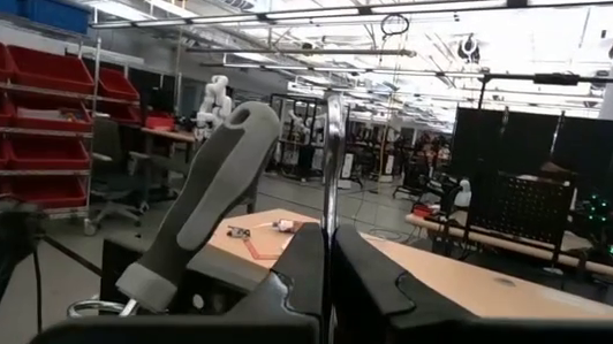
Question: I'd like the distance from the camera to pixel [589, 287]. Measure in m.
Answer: 1.89m

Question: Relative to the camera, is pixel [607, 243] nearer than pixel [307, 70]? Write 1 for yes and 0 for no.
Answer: 1

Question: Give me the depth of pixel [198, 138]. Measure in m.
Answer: 3.33m

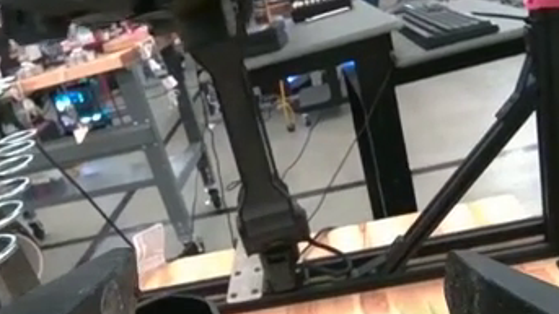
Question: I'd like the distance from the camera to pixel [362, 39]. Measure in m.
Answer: 1.17m

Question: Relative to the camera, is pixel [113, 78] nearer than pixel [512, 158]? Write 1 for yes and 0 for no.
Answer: 1

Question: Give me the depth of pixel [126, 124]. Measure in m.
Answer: 2.12m

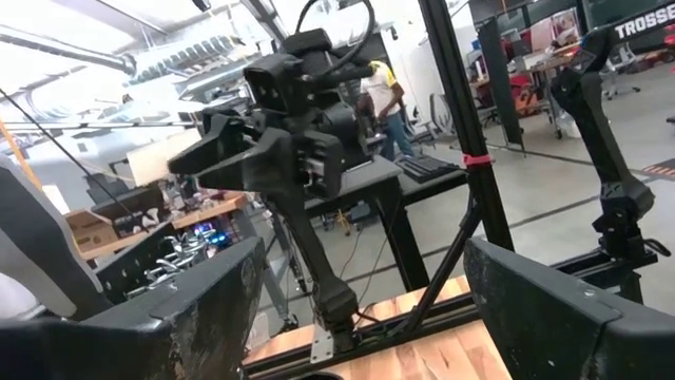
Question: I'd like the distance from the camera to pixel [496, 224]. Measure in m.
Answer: 0.64m

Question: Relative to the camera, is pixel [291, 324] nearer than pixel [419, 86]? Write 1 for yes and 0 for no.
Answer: 1

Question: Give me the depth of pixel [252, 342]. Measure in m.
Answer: 0.87m

